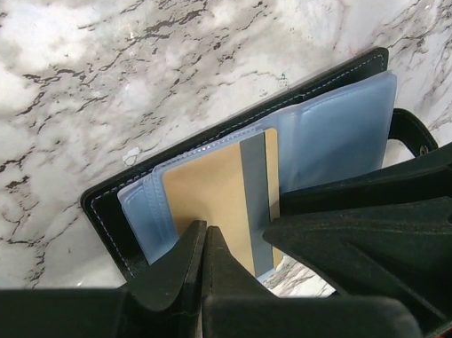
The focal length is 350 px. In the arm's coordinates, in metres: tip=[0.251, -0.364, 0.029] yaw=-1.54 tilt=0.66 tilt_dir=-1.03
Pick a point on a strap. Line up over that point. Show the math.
Strap: at (408, 129)
Spot straight below the gripper: (188, 219)
Gap right in the picture: about 0.127 m
Gap up in the picture: about 0.021 m
Picture right, in the arm's axes = (cos(yaw), sin(yaw)) = (cos(-1.54), sin(-1.54)) = (0.031, -1.000)
Picture up, in the arm's axes = (-sin(yaw), cos(yaw)) = (1.000, 0.031)
Move = gap right * picture right + gap up * picture up = 0.127 * (0.031, -1.000) + 0.021 * (1.000, 0.031) = (0.025, -0.126) m
Goal = tip + move = (0.251, -0.364) + (0.025, -0.126) = (0.276, -0.490) m
Length of the move = sqrt(0.025^2 + (-0.126)^2) = 0.128 m
Already lined up (within 0.02 m)? 0.128 >= 0.02, so no
